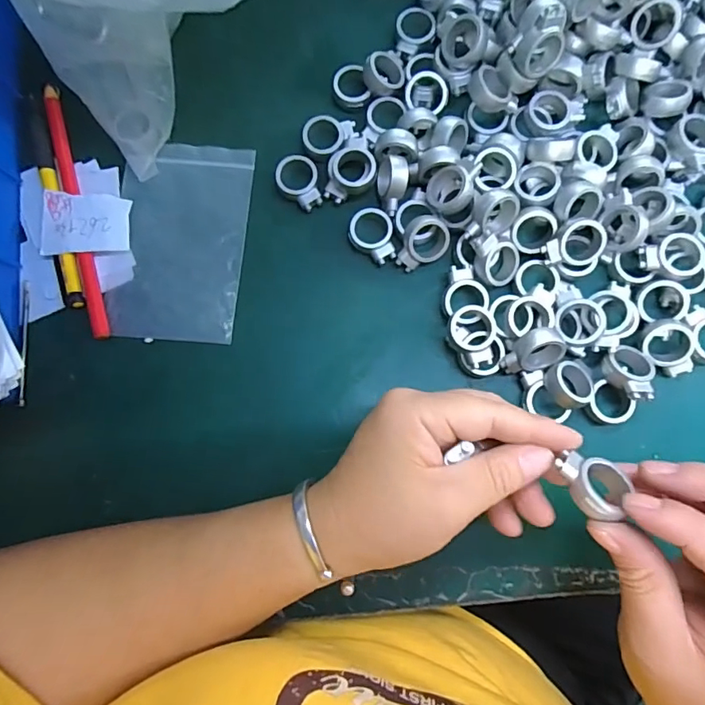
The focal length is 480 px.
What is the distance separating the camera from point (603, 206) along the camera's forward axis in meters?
0.28

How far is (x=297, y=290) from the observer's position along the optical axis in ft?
0.95

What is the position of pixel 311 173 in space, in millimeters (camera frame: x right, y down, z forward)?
(-25, -108, 290)

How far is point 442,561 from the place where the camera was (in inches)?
10.57

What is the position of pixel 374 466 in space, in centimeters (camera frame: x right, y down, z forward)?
(0.9, 4.9, 20.6)

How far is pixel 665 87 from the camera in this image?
0.956 feet

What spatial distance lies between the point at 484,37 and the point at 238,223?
0.18 metres

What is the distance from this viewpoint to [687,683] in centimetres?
18.6

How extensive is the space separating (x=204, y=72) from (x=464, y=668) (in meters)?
0.38

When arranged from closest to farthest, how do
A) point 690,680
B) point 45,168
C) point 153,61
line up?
point 690,680, point 153,61, point 45,168

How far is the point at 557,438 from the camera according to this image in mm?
211

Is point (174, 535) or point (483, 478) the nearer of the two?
point (483, 478)

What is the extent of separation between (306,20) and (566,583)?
1.233 feet

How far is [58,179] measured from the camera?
0.29m

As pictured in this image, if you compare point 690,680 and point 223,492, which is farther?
point 223,492

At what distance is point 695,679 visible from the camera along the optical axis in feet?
0.60

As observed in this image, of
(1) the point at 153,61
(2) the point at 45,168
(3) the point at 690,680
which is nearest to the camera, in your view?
(3) the point at 690,680

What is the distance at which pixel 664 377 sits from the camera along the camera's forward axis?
27.8cm

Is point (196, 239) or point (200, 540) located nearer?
point (200, 540)

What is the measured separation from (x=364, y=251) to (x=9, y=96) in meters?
0.23

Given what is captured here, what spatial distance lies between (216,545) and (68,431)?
0.453ft

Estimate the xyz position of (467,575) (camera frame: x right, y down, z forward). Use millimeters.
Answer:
(64, 124, 266)

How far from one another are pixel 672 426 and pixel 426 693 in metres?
0.20
